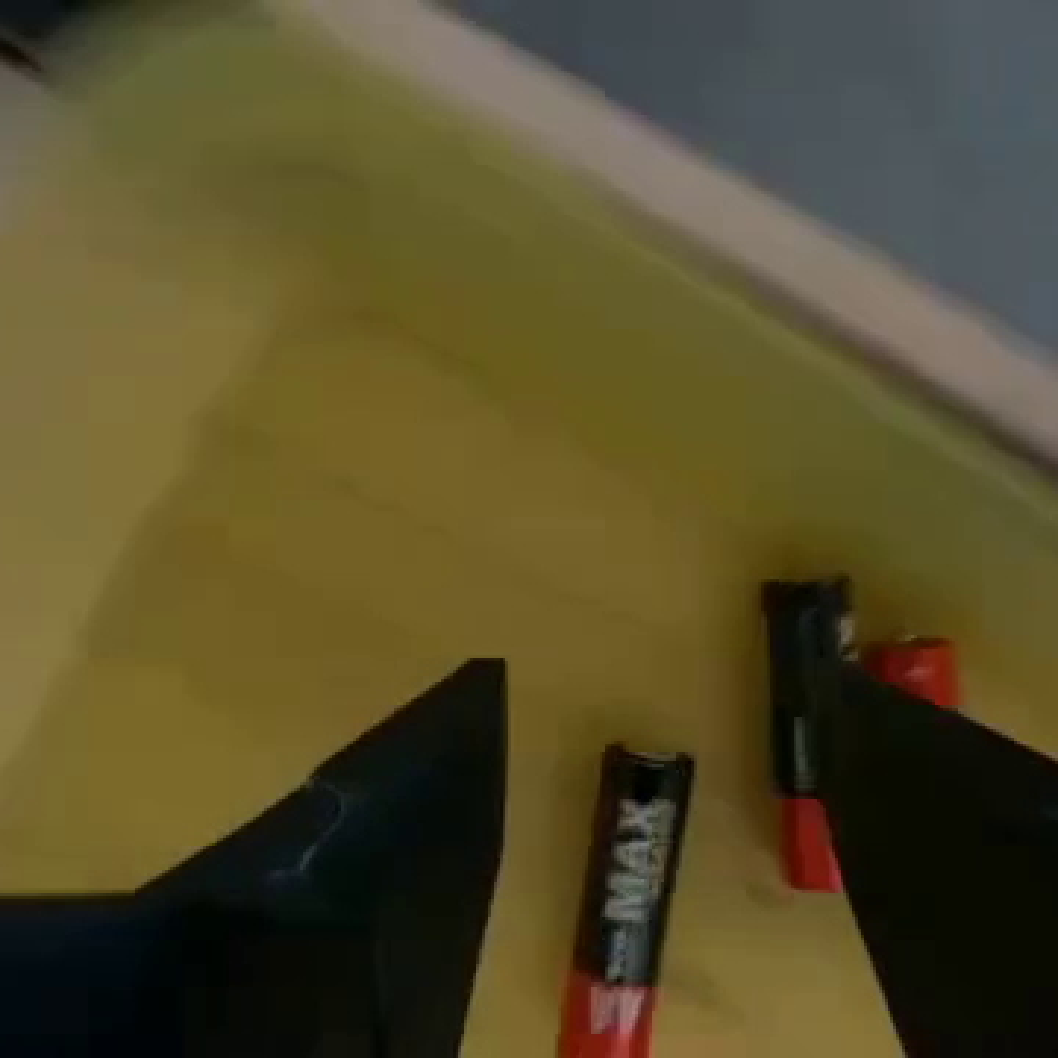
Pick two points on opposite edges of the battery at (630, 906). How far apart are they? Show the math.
Physical span ≈ 1.3 cm
Edge pixels: (583, 899), (664, 911)
Apparent span = √((664 − 583)² + (911 − 899)²) = 82 px
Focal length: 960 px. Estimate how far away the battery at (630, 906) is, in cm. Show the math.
Distance from the camera = focal length × physical span / apparent span = 960 × 1.3 / 82 = 15.2 cm
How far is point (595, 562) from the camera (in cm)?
16.1
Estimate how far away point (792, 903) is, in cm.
16.5
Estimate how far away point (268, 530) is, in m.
0.153
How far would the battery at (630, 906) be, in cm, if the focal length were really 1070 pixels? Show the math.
Distance from the camera = focal length × physical span / apparent span = 1070 × 1.3 / 82 = 17.0 cm
